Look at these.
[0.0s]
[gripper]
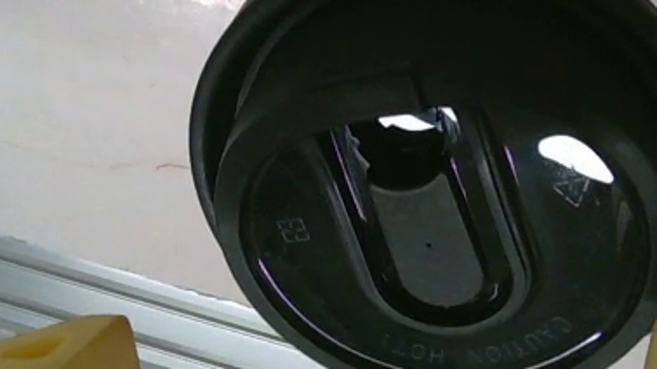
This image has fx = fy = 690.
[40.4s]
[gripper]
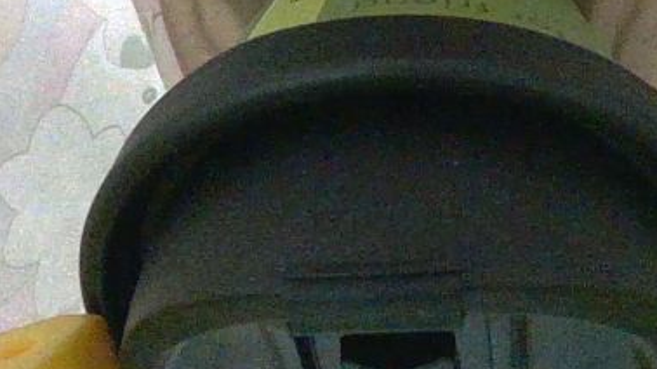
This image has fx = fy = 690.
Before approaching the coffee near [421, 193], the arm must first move 0 cm right and 3 cm up.
